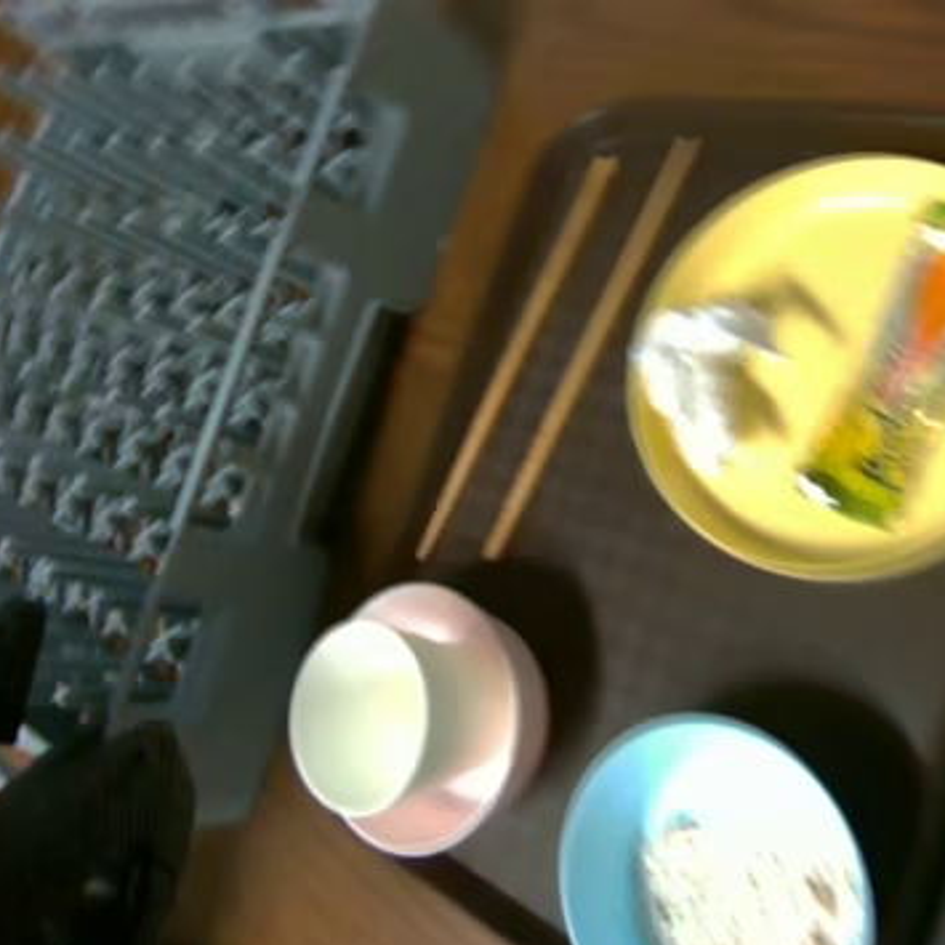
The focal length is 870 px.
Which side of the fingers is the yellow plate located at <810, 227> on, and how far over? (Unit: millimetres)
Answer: right 95 millimetres
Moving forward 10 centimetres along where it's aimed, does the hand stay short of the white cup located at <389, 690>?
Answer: yes
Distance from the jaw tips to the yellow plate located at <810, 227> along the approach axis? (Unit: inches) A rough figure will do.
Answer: 13 inches
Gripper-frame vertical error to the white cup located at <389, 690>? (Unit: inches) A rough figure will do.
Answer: down 6 inches
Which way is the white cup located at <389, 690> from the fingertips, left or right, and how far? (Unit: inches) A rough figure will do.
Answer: left 4 inches
